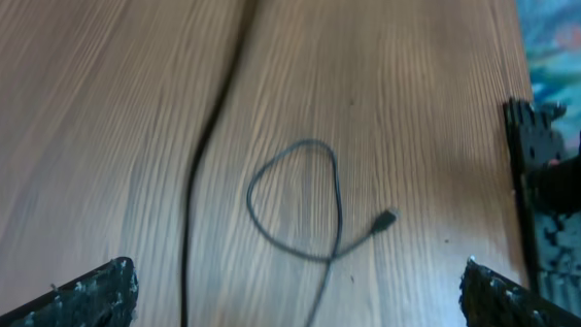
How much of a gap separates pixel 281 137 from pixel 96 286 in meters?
0.35

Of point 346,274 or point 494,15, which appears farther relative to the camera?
point 494,15

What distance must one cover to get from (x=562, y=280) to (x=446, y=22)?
0.42m

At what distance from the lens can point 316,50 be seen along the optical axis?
48.8 cm

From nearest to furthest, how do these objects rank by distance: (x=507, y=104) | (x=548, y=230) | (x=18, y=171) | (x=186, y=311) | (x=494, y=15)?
(x=186, y=311) < (x=18, y=171) < (x=548, y=230) < (x=507, y=104) < (x=494, y=15)

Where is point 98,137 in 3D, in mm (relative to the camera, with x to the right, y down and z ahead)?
(-221, -30, 394)

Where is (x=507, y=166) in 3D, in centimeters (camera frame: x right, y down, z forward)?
(30.8, 0.4, 46.0)

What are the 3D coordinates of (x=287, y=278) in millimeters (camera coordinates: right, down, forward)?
(-2, 124, 364)

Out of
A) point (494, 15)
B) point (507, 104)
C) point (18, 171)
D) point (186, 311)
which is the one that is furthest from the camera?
point (494, 15)

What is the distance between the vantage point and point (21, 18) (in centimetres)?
43.9

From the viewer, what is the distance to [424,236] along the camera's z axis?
40.4 cm

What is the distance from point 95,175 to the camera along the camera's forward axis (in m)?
0.38

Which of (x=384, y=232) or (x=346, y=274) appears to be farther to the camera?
(x=384, y=232)

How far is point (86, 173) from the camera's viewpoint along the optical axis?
0.38m

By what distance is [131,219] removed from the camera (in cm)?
36.5

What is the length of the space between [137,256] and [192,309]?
79 millimetres

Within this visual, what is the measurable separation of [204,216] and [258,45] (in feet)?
0.82

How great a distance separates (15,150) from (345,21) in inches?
18.18

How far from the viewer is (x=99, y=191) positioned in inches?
14.63

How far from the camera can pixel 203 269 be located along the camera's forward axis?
35.6 cm

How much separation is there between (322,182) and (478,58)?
0.35 metres

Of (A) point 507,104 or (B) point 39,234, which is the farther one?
(A) point 507,104

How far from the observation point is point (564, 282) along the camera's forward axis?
382mm
